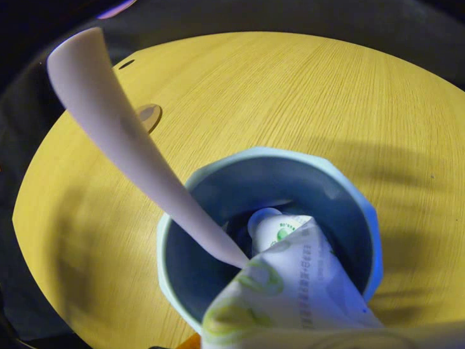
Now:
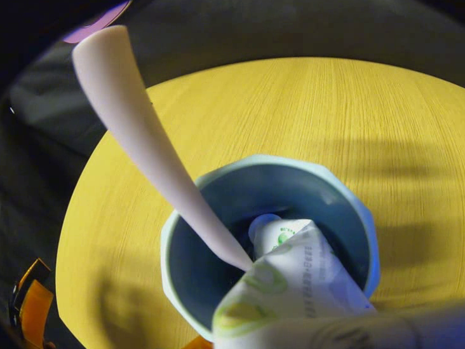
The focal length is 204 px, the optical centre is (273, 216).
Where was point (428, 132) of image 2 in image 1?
[304, 67]
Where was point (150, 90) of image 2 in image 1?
[139, 50]
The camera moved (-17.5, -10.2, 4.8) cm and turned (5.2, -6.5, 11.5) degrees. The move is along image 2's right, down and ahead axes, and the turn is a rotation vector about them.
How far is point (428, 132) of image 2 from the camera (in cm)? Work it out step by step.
In image 1: (304, 67)
Lens distortion: too large to triangulate
Depth: about 18.1 cm
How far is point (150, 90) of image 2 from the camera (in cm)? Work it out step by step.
In image 1: (139, 50)
Lens distortion: too large to triangulate
Depth: about 36.7 cm
